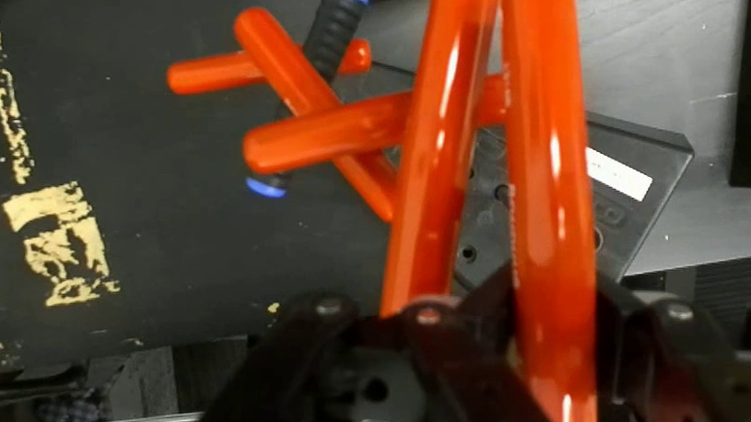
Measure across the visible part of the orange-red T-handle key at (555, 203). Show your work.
True size ≈ 1.7 cm
Opposite edges: (510, 206), (591, 201)
Size in the image = √((591 - 510)² + (206 - 201)²) = 81 px
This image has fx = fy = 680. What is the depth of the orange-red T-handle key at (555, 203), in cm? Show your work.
Distance = focal length × true size / size in the image = 680 × 1.7 / 81 = 14.3 cm
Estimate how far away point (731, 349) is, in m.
0.107
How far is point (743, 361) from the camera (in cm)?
10.3
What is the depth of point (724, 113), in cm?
44.3
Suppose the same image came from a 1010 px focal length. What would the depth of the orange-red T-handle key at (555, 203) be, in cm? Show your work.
Distance = focal length × true size / size in the image = 1010 × 1.7 / 81 = 21.2 cm
